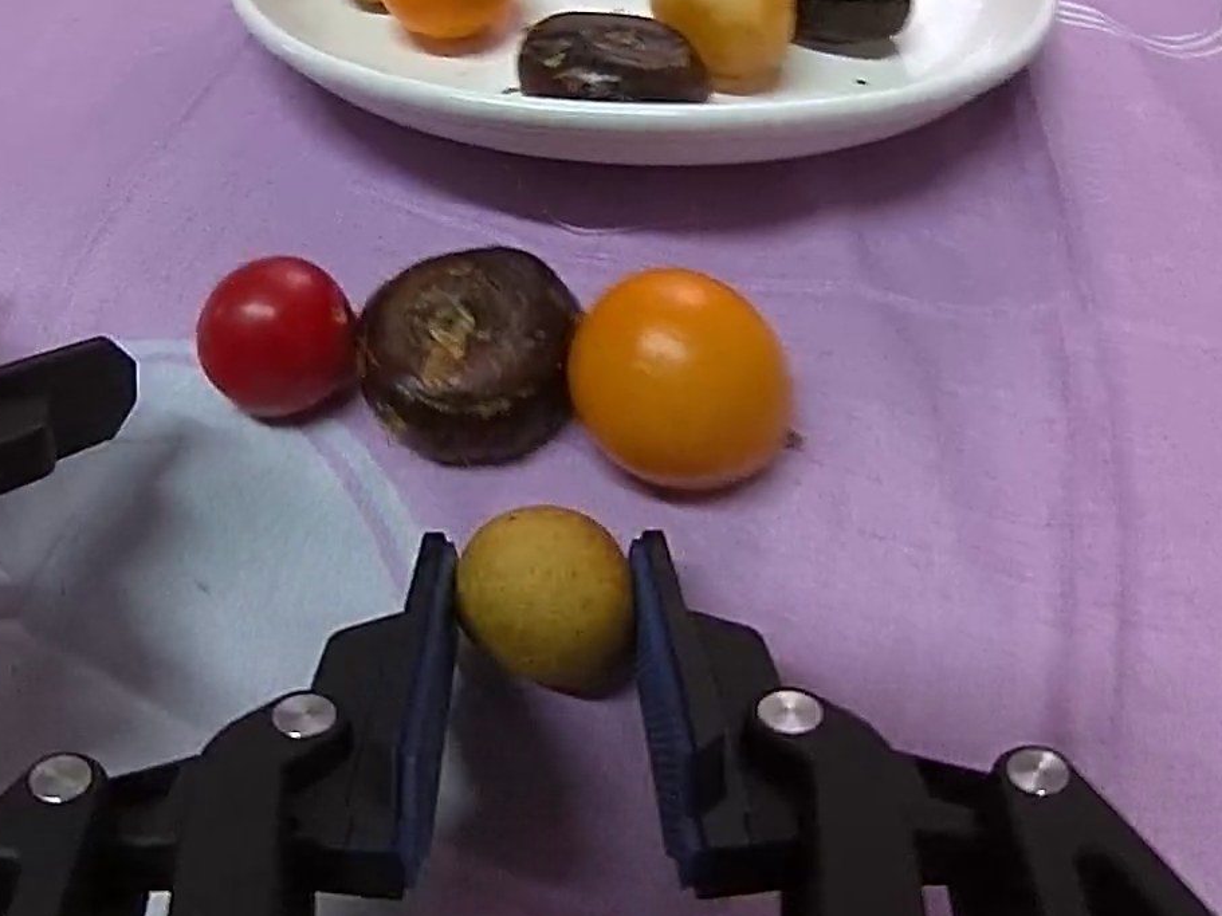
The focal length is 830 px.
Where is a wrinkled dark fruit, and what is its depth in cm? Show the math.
Pixel: (466, 342)
Opposite edges: (469, 251), (469, 464)
Apparent size = 464 - 251 = 213 px
True size ≈ 3.9 cm
Distance from the camera = focal length * true size / apparent size = 830 * 3.9 / 213 = 15.2 cm
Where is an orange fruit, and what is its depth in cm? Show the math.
Pixel: (675, 366)
Opposite edges: (605, 292), (758, 473)
Apparent size = sqrt((758 - 605)^2 + (473 - 292)^2) = 237 px
True size ≈ 3.8 cm
Distance from the camera = focal length * true size / apparent size = 830 * 3.8 / 237 = 13.3 cm
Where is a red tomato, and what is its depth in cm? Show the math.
Pixel: (279, 330)
Opposite edges: (276, 258), (276, 417)
Apparent size = 417 - 258 = 159 px
True size ≈ 2.9 cm
Distance from the camera = focal length * true size / apparent size = 830 * 2.9 / 159 = 15.1 cm
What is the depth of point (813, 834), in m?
0.062
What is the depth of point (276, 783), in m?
0.068
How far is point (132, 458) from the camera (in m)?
0.152
